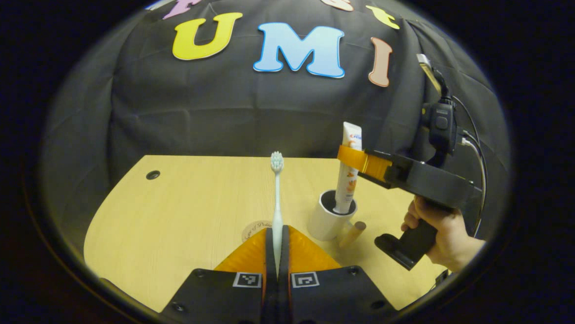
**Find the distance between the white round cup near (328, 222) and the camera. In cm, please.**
28.6

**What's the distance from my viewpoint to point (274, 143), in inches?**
29.2

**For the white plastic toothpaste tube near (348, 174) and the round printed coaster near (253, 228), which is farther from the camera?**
round printed coaster

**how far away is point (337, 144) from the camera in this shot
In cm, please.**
80.4

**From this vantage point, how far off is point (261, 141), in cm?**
72.6

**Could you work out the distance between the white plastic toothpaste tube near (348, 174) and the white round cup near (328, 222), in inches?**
4.9

